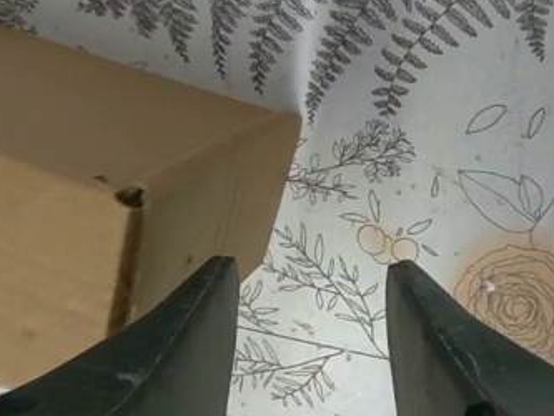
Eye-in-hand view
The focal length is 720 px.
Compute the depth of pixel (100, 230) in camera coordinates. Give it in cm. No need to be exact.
14 cm.
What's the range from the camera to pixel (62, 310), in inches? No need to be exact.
6 in.
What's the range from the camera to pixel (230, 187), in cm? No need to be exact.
18 cm.
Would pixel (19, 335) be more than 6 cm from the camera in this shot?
Yes.
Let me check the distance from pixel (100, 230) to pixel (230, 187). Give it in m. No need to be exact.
0.05 m.
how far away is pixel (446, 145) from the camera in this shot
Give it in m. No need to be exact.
0.20 m.
